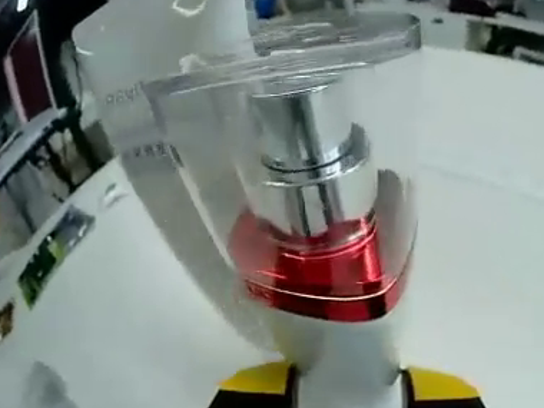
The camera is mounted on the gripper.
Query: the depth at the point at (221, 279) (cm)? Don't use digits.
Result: eleven centimetres
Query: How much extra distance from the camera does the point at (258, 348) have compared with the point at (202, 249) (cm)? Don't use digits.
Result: eight centimetres
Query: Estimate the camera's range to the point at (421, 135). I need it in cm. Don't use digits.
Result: thirty-one centimetres
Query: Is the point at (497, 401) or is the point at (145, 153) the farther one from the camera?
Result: the point at (497, 401)
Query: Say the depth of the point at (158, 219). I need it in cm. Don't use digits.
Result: nine centimetres
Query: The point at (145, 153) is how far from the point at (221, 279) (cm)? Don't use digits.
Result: five centimetres
